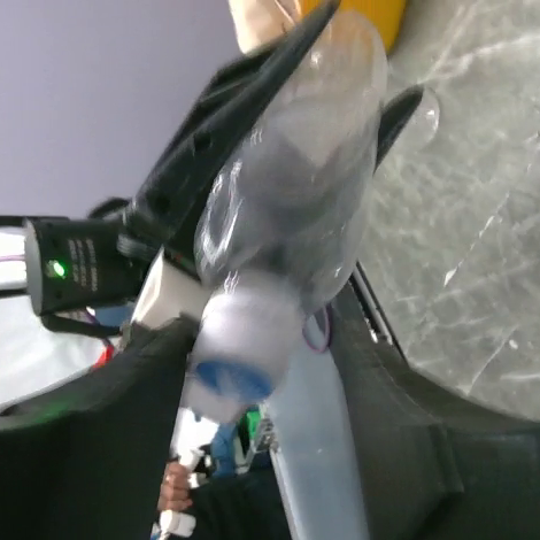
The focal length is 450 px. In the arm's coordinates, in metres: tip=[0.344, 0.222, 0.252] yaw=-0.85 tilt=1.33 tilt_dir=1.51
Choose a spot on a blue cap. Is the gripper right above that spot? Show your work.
Blue cap: pixel (233, 375)
Going straight down, the gripper lands: right of the picture
Offset right in the picture ≈ 0.020 m (measured in the arm's xy plane; from this camera angle, the point appears left of the landing spot)
Offset up in the picture ≈ -0.007 m
Picture right, in the arm's axes = (cos(yaw), sin(yaw)) = (cos(-0.85), sin(-0.85)) = (0.660, -0.751)
Picture up, in the arm's axes = (-sin(yaw), cos(yaw)) = (0.751, 0.660)
Move = offset right × picture right + offset up × picture up = 0.020 × (0.660, -0.751) + (-0.007) × (0.751, 0.660) = (0.008, -0.020) m
Goal = tip + move = (0.344, 0.222) + (0.008, -0.020) = (0.352, 0.202) m
Distance to move = √(0.008² + (-0.020)²) = 0.022 m
Lined up (within 0.02 m)? 0.022 ≥ 0.02, so no
